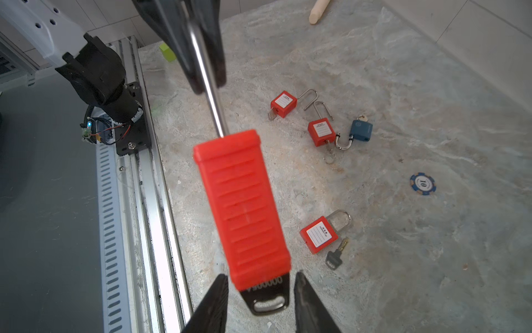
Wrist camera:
is the gripper right of the blue poker chip
(Y/N) Answer: N.
how do i move the hand so it points straight at the blue padlock, left/right and up/down
Measure in centimeters. Answer: 21.1 centimeters right; 0.0 centimeters up.
The loose key: left or right of the hand? Answer: Right.
In the approach direction, what's the distance between the fingertips and the blue padlock? Measure in centimeters. Answer: 30.4 centimeters.
Determine the axial distance between the fingertips and the blue poker chip. Measure in centimeters. Answer: 22.8 centimeters.
